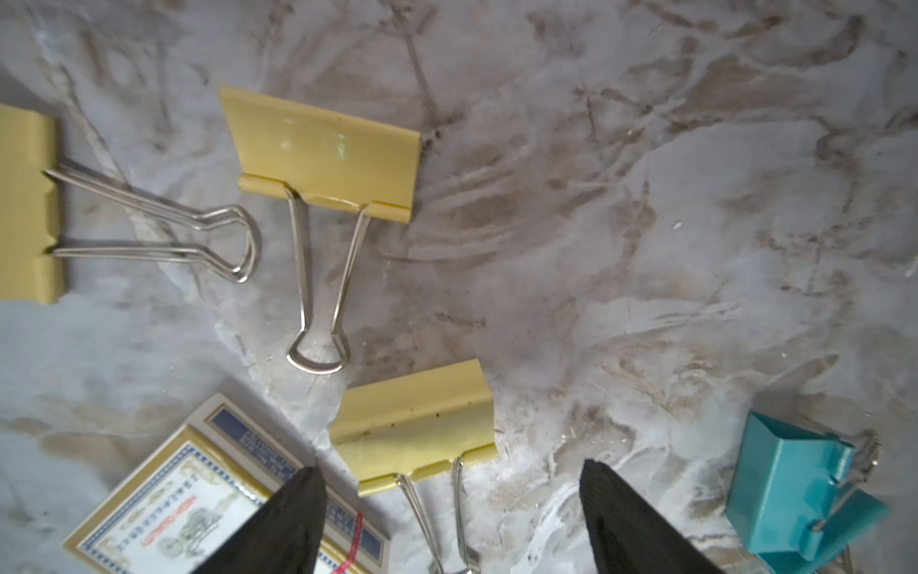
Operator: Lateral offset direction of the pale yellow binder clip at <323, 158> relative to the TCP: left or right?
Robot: Left!
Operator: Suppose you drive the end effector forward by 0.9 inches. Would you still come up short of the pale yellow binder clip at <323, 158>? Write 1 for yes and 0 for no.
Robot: 1
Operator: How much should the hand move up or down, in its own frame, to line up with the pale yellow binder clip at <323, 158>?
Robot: 3.1 inches up
